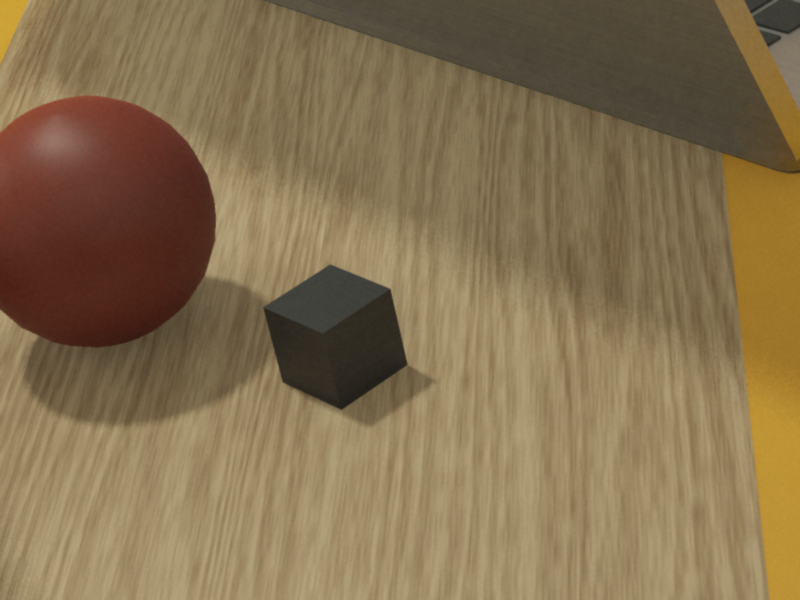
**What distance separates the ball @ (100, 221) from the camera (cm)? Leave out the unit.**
61.0

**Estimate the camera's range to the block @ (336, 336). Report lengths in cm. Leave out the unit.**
59.6

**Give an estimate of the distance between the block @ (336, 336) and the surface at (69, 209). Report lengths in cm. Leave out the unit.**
7.6

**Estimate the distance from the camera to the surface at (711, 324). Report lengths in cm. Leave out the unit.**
60.6

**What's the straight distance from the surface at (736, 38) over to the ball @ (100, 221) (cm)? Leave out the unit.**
16.9

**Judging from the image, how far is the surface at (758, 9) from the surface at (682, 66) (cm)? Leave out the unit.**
8.0

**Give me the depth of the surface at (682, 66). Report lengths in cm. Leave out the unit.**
65.2

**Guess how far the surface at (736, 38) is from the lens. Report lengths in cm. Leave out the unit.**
62.0

